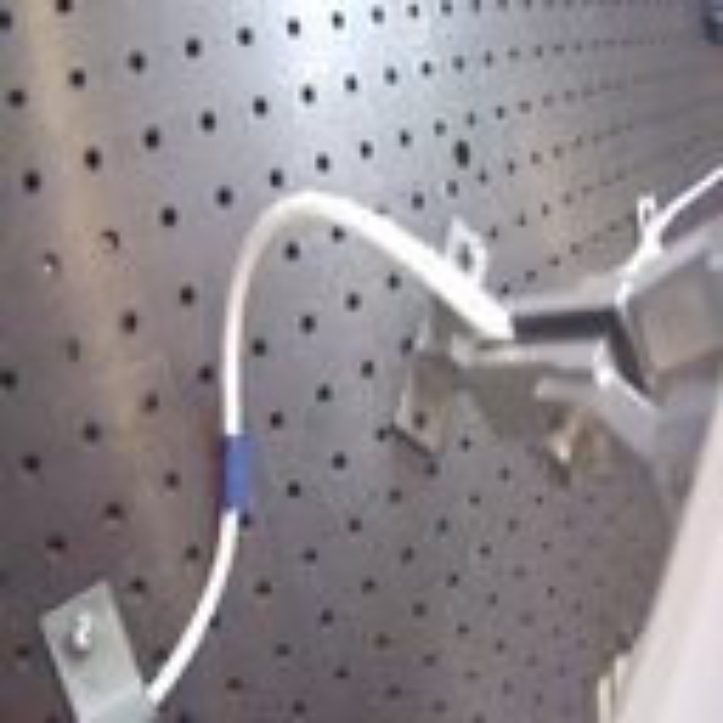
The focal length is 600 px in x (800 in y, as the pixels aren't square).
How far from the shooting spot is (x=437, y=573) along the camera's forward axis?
1.005ft

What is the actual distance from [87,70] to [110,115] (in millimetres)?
17

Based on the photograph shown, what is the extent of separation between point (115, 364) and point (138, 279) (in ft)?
0.09

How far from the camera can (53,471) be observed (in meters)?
0.20

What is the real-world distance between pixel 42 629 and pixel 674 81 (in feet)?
1.83

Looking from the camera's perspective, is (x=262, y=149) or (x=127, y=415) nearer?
(x=127, y=415)

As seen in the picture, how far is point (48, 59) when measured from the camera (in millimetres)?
195

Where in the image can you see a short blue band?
(228, 482)

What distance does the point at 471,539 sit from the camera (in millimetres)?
320

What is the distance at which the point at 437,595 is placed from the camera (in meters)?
0.31

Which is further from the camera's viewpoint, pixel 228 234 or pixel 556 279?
pixel 556 279

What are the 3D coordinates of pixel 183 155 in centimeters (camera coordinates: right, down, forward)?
(-7.4, -6.4, 22.8)

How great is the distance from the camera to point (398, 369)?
0.954 ft

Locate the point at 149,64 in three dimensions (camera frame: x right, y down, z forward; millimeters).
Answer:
(-88, -92, 218)

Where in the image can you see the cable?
(240, 279)

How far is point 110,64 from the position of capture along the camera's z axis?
20.9 cm

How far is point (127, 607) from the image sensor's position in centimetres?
21.5

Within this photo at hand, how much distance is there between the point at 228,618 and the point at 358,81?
19.6cm

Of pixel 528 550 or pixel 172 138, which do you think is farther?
pixel 528 550
